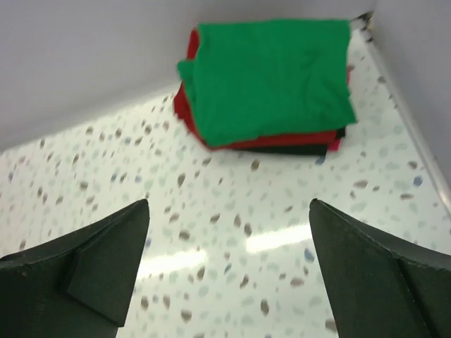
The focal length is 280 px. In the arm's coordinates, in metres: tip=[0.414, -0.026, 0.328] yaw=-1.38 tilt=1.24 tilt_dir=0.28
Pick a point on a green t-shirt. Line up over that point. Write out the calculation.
Green t-shirt: at (275, 74)
Where the gripper would land: (282, 250)
Gap right in the image ≈ 0.017 m, after correcting for the viewing angle (in raw pixels, the point is left of the landing spot)
Gap up in the image ≈ 0.235 m
Image right, in the arm's axes = (cos(yaw), sin(yaw)) = (cos(-1.38), sin(-1.38)) = (0.190, -0.982)
Image up, in the arm's axes = (-sin(yaw), cos(yaw)) = (0.982, 0.190)
Move = gap right × image right + gap up × image up = 0.017 × (0.190, -0.982) + 0.235 × (0.982, 0.190) = (0.234, 0.028) m
Target = tip + move = (0.414, -0.026) + (0.234, 0.028) = (0.648, 0.002) m
Distance to move = √(0.234² + 0.028²) = 0.236 m
Already lined up (within 0.02 m)? 0.236 ≥ 0.02, so no
